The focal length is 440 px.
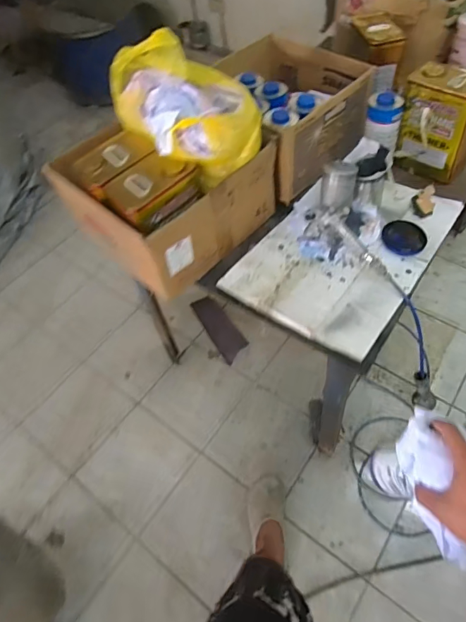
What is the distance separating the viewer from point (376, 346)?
0.860 metres

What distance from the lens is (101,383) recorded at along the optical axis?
164.3 cm

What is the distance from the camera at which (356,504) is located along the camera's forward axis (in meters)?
1.349

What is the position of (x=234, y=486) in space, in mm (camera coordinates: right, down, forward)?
(6, 528, 1376)

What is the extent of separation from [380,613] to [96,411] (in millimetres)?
1044

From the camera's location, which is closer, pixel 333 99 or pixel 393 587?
pixel 333 99

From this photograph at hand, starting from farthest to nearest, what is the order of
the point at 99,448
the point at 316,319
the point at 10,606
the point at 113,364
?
the point at 113,364, the point at 99,448, the point at 10,606, the point at 316,319

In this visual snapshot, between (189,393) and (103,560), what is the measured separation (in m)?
0.541

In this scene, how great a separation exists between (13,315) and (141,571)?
1099 mm

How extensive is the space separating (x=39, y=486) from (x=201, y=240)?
104.2 cm

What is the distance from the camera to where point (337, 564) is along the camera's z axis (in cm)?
127.0

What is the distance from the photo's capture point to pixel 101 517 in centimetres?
139.4

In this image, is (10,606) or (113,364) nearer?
(10,606)

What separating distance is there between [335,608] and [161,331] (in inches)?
36.98

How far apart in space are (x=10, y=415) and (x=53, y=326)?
0.371m

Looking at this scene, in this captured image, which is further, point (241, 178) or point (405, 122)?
point (405, 122)

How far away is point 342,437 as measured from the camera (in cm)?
143.2

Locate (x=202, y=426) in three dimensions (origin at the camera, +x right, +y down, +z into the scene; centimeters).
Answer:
(-10.1, 38.6, 152.9)

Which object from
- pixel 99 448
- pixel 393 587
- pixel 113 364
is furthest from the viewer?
pixel 113 364

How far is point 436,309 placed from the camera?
5.527 feet

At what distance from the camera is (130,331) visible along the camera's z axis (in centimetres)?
177.8

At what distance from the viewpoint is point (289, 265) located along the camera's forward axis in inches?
39.15

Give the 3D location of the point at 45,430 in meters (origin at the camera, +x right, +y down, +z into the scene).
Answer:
(-0.640, 0.403, 1.571)
